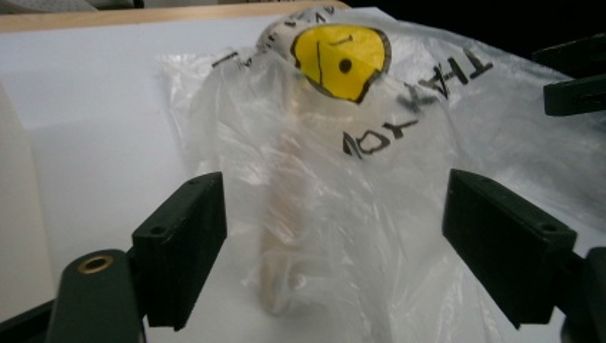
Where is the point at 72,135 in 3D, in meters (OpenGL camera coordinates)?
(-0.175, 0.028, -0.233)

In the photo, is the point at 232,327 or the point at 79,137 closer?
the point at 232,327

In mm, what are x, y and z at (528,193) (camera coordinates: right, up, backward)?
(194, -19, -266)

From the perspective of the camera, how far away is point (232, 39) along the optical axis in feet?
1.25

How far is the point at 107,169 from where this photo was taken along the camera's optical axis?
21.7 cm

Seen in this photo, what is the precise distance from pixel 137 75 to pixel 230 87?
9.8cm

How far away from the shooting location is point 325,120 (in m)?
0.25

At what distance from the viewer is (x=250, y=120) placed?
0.26m

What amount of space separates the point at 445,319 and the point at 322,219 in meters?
0.10

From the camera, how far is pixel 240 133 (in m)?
0.26

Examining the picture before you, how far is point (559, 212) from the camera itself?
10.10 inches

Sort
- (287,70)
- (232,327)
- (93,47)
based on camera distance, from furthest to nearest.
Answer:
(93,47)
(287,70)
(232,327)

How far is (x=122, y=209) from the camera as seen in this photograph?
0.650ft

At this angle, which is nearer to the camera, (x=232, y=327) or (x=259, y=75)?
(x=232, y=327)

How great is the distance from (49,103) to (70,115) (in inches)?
0.96

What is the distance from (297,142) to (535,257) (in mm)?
196

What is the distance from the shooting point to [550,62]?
28.5cm
